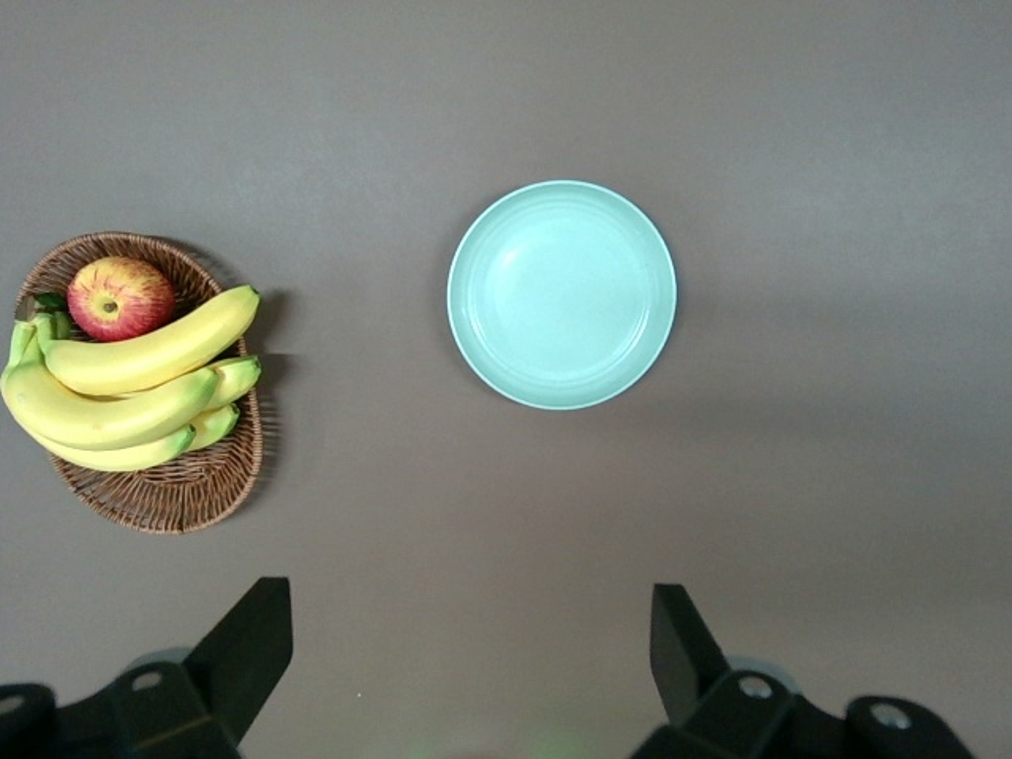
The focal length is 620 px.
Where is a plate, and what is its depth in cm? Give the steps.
Location: (560, 288)
Opposite edges: (448, 294), (675, 294)
Apparent size = 675 − 448 = 227 px
Actual size ≈ 19.8 cm
Depth = focal length × actual size ÷ apparent size = 620 × 19.8 ÷ 227 = 54.1 cm
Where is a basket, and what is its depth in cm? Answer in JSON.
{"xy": [181, 497], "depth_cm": 59.1}
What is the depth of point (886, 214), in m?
0.533
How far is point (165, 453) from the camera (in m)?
0.511
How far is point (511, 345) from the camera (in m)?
0.560
